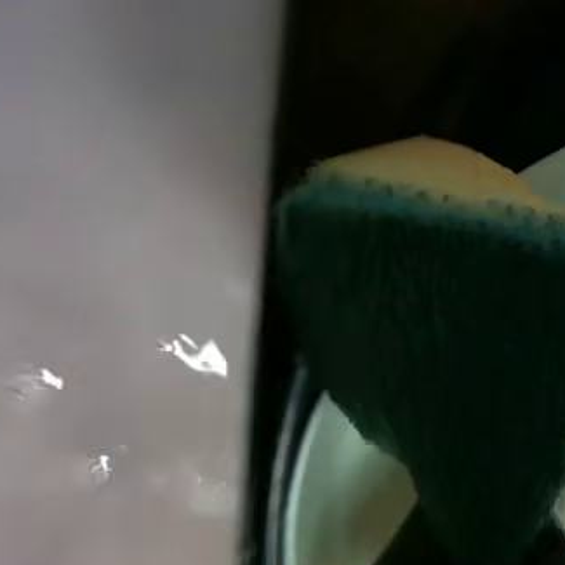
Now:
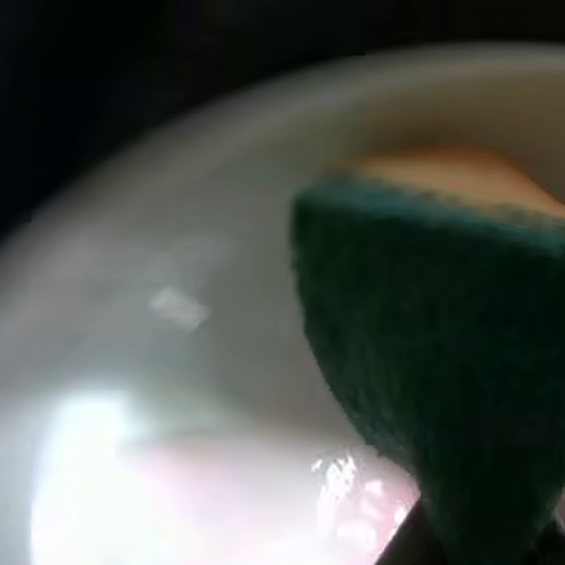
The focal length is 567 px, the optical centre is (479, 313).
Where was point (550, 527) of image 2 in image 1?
on the gripper
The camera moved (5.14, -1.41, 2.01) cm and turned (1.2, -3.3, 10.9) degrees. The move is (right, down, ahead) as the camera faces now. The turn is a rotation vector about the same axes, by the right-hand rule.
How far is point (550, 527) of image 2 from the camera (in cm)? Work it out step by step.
In image 1: it moves with the camera, so can't triangulate
Estimated depth ≈ 8.2 cm
